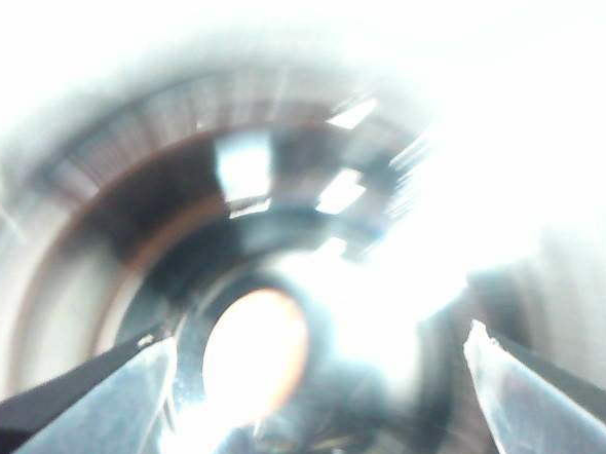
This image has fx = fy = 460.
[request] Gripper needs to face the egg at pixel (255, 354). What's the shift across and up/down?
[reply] 3.8 cm left, 8.0 cm down.
